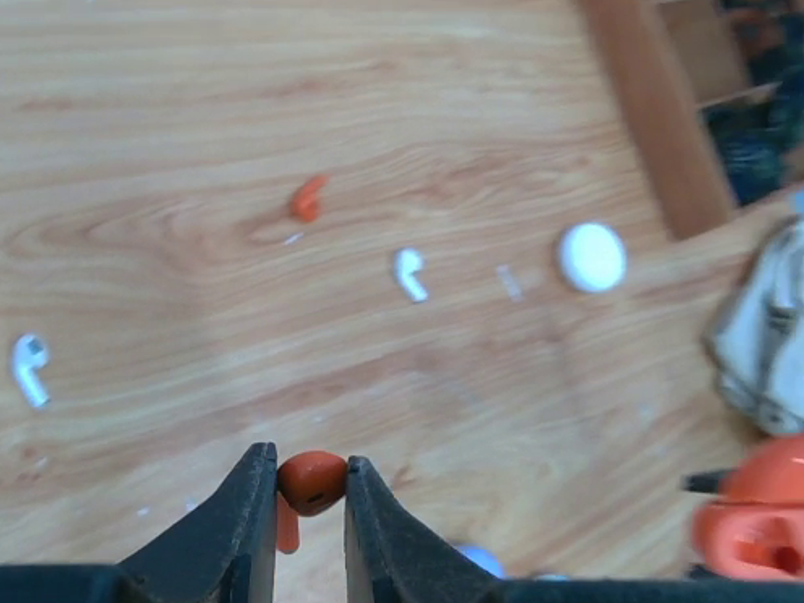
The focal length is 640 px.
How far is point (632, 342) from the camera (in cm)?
46.7
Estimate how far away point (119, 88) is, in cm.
33.0
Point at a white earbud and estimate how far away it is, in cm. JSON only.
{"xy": [31, 355], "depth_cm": 28.5}
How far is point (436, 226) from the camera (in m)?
0.405
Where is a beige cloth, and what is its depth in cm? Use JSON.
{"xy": [765, 333], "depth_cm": 50.9}
